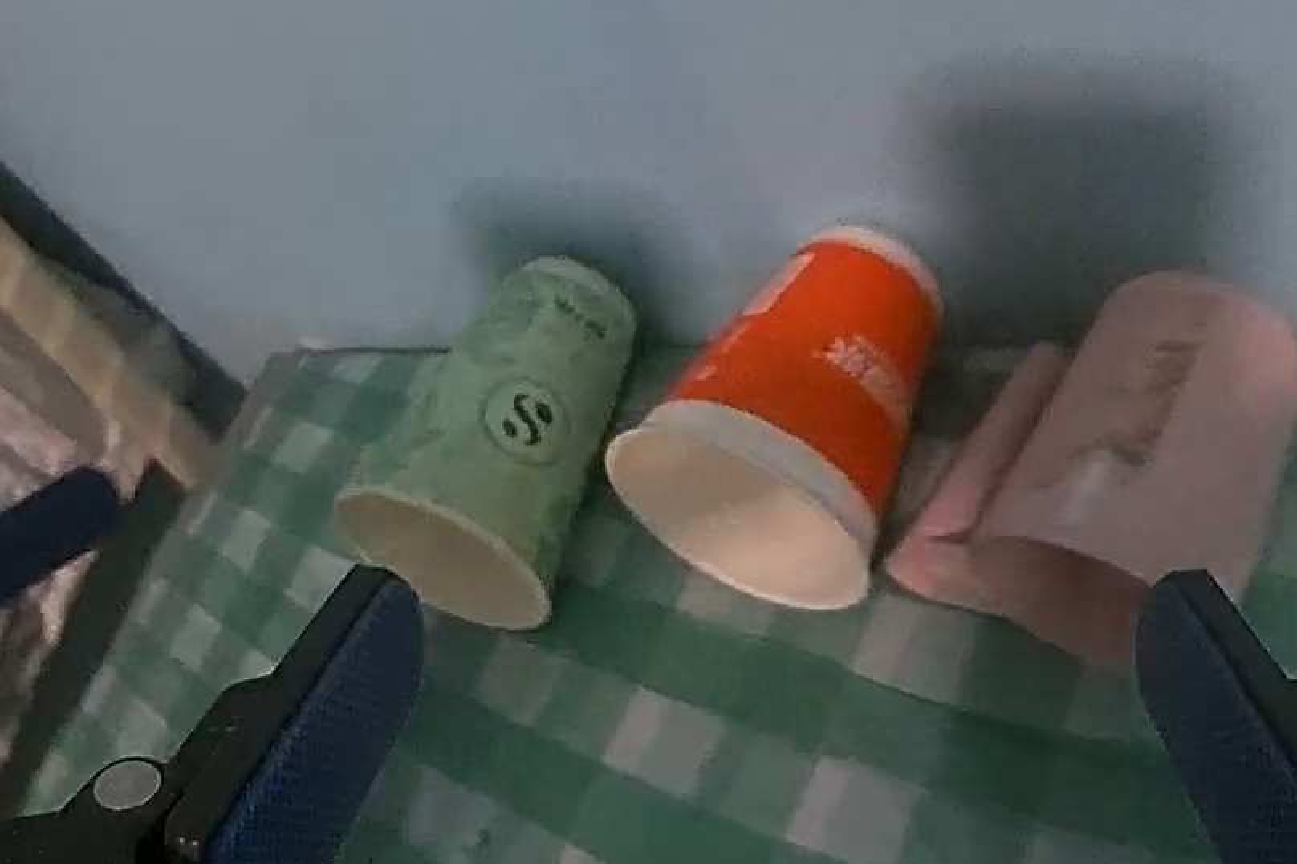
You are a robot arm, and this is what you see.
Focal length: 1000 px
If a robot used the orange cup @ x=763, y=469's position as its estimate of where the green cup @ x=469, y=498 is, which way would that estimate be off in the image, right or left?
right
Which side of the orange cup @ x=763, y=469 needs a block so the green cup @ x=469, y=498 can't slide sideways into it, right or left, from the camera's view?
left
